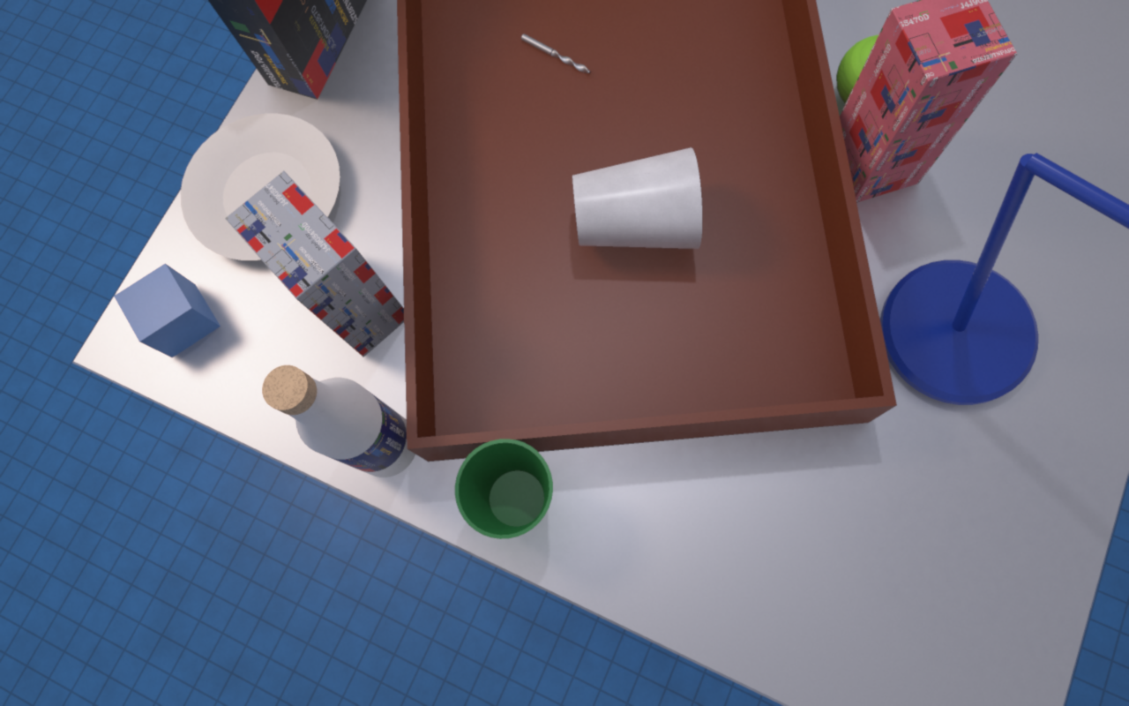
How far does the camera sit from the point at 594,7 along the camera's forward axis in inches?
33.25

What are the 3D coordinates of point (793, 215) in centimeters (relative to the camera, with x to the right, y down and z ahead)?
(22.1, -13.3, 76.4)

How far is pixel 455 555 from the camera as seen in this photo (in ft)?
4.91

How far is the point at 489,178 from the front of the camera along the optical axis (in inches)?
31.37

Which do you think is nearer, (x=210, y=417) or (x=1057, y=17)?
(x=210, y=417)

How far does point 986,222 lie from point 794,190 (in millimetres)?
182

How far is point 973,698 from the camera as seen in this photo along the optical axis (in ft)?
2.11

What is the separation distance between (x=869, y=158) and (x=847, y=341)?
164 millimetres

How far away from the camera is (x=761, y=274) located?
2.462 ft

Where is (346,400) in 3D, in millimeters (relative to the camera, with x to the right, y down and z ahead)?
(-158, 34, 571)

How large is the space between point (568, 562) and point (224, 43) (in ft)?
5.50

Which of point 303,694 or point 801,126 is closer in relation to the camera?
point 801,126

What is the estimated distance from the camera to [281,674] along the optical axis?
145.7 centimetres

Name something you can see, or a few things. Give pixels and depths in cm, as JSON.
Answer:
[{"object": "block", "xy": [167, 311], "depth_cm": 72.3}, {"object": "plate", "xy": [249, 169], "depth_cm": 81.7}]

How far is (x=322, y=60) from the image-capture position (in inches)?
32.41

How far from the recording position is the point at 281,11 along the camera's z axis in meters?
0.73

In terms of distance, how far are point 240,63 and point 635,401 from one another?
155.0 centimetres

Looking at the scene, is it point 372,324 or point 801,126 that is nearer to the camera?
point 372,324
